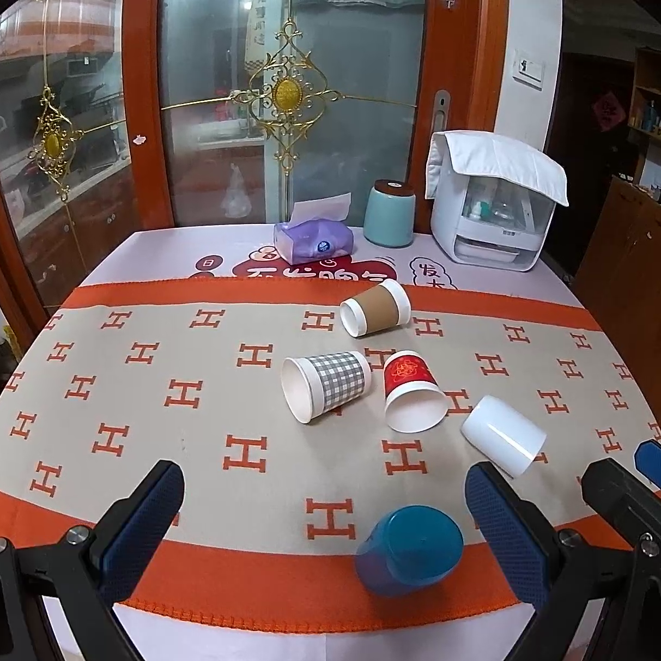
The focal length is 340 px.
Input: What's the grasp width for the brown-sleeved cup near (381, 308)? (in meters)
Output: It measures about 0.059m.
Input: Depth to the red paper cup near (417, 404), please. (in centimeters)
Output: It's about 36.6cm away.
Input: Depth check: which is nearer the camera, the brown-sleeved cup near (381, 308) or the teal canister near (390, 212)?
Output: It looks like the brown-sleeved cup is nearer.
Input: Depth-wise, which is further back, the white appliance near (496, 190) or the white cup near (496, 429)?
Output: The white appliance is more distant.
